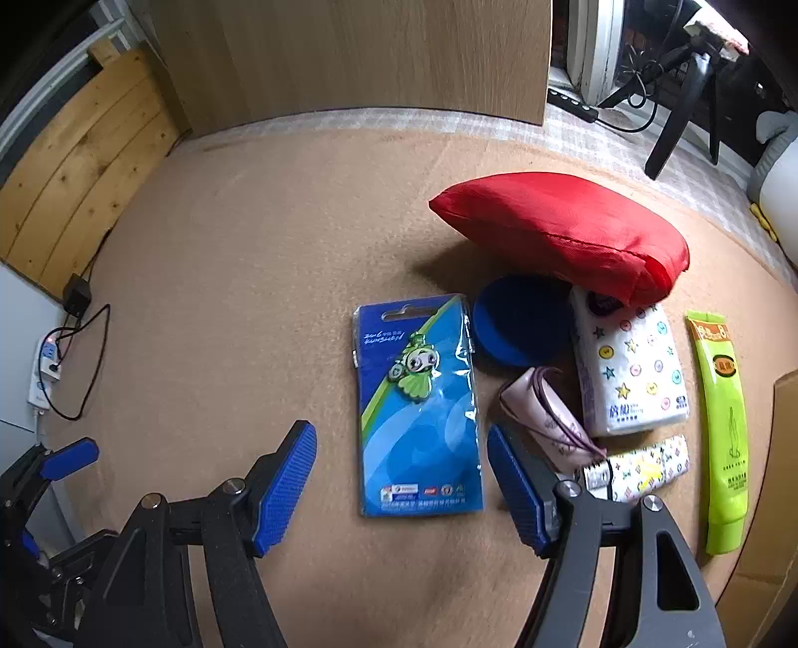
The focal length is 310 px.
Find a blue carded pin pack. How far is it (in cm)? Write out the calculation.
Position in the image: (419, 404)
Edges: (359, 412), (475, 403)
Apparent size = √((475 - 359)² + (412 - 403)²) = 116 px
Physical size ≈ 5.6 cm
Depth = focal length × physical size / apparent size = 310 × 5.6 / 116 = 15.0 cm
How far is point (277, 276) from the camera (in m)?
0.194
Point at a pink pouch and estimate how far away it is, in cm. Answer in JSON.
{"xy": [549, 419], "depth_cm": 11.6}
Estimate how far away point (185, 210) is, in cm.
26.5
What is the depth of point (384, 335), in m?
0.157
